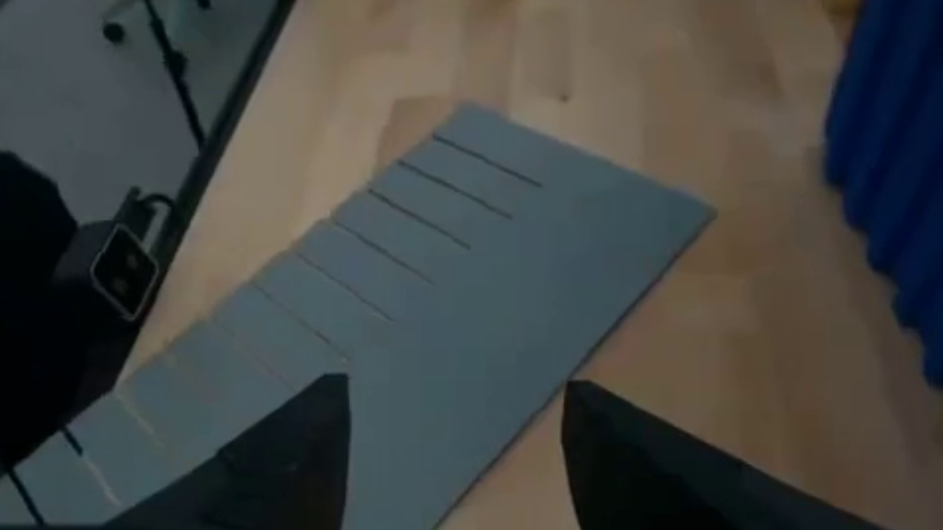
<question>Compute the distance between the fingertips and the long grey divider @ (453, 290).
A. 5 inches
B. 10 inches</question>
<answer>B</answer>
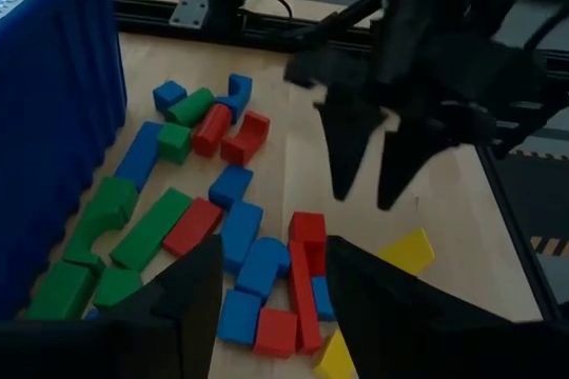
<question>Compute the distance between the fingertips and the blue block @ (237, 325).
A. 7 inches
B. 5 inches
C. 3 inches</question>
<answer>A</answer>
